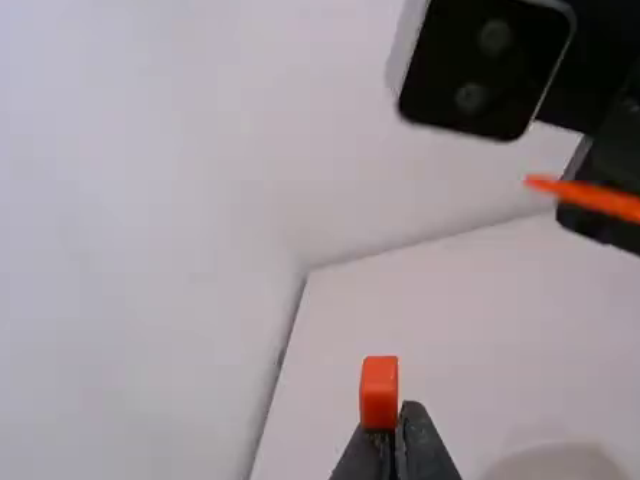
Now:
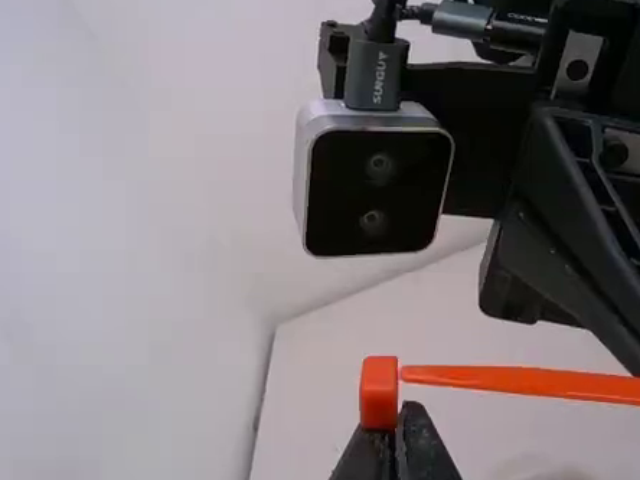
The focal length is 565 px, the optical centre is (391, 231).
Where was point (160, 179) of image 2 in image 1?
[215, 111]
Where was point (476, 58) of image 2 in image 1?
hidden
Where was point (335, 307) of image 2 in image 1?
[367, 261]
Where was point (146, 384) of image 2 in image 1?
[184, 303]
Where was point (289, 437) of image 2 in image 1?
[310, 376]
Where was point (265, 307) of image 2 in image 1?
[300, 252]
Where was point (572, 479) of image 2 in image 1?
[589, 450]
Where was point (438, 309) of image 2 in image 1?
[471, 275]
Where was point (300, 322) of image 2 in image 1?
[332, 270]
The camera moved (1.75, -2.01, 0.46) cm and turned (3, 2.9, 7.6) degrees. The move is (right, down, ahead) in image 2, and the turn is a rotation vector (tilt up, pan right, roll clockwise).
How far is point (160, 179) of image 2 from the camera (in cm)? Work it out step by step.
In image 1: (215, 111)
Lens distortion: small
With the camera's turn undone = (215, 111) rotated by (-3, -2.9, -7.6) degrees = (172, 166)
Disparity in y = 166 - 179 = -13 px
Pixels from centre = 166 - 231 = -65 px
Depth = (focal length · move down - pixels from centre · move ahead) / disparity = (565 · (-2.01) - (-65) · 0.46) / (-13) = (-1135.65 - (-29.9)) / (-13) = -1105.75 / (-13) = 85.1 cm
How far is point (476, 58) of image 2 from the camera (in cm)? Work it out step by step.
In image 1: hidden, so can't triangulate
Estimated depth ≈ 85.6 cm
